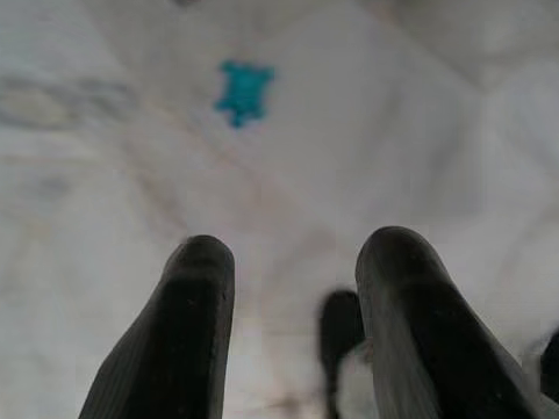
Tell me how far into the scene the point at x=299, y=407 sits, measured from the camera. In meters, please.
Approx. 0.612 meters.
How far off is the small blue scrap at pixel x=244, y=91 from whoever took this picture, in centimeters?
Approx. 63.0 centimeters.
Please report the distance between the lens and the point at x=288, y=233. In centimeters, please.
Approx. 63.1 centimeters.
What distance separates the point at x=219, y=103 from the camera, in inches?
Approx. 25.1 inches.
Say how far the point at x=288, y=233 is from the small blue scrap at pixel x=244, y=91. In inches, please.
Approx. 7.8 inches.
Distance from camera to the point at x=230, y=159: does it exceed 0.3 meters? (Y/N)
Y.
